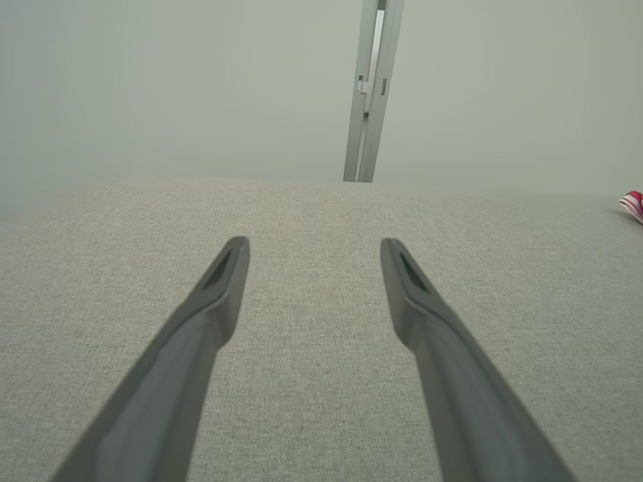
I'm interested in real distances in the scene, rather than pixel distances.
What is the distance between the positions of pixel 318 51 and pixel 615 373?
72.1 centimetres

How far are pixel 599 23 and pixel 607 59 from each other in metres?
0.09

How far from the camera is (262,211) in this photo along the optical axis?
0.40 metres

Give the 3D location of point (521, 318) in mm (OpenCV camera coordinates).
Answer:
(171, 67, 287)

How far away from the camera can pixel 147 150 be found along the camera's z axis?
77.7 cm

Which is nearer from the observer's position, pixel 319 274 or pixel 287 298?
pixel 287 298

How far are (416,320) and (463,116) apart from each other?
84.6 cm

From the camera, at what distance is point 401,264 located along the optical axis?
0.10 metres

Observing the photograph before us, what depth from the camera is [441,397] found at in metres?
0.07

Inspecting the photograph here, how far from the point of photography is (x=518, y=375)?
0.801ft

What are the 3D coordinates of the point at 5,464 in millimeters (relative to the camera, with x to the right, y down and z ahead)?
(-177, 126, 166)

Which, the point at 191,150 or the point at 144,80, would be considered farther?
the point at 191,150

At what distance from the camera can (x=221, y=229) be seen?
359mm

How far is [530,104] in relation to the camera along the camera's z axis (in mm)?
794

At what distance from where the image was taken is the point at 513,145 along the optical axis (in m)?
0.85

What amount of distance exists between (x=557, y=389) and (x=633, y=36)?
36.84 inches

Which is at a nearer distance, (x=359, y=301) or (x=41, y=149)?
(x=359, y=301)

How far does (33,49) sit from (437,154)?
0.96 meters

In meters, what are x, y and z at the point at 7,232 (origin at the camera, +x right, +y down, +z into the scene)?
(-0.365, -0.009, 0.349)

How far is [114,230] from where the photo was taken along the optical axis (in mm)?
350

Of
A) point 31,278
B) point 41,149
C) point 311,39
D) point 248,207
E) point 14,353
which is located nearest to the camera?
point 14,353

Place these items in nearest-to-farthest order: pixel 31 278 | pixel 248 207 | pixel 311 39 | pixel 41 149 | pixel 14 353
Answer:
1. pixel 14 353
2. pixel 31 278
3. pixel 248 207
4. pixel 311 39
5. pixel 41 149

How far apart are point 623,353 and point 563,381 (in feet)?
0.24
